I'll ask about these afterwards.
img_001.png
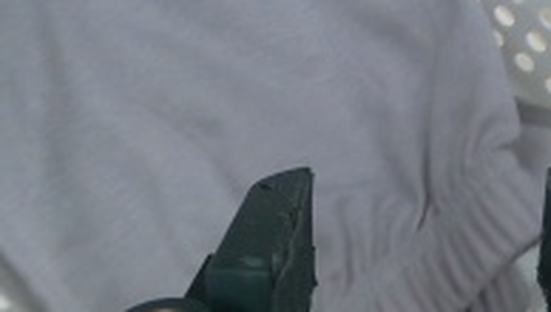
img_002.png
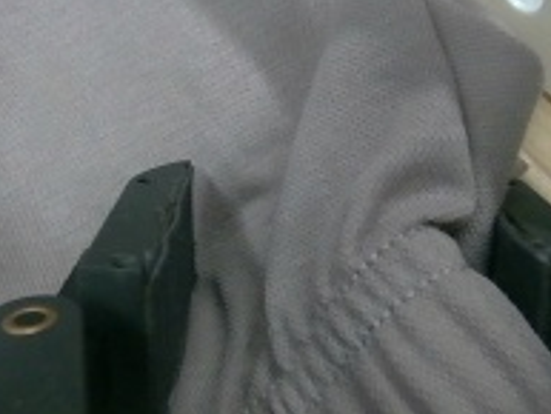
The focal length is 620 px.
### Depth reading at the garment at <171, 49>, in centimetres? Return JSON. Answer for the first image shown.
{"result_cm": 23.9}

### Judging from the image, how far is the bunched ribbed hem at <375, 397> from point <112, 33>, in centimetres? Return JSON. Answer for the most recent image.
{"result_cm": 8.1}

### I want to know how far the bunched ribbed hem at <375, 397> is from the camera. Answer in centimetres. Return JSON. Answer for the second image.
{"result_cm": 7.0}

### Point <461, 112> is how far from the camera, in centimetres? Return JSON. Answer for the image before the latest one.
{"result_cm": 17.9}

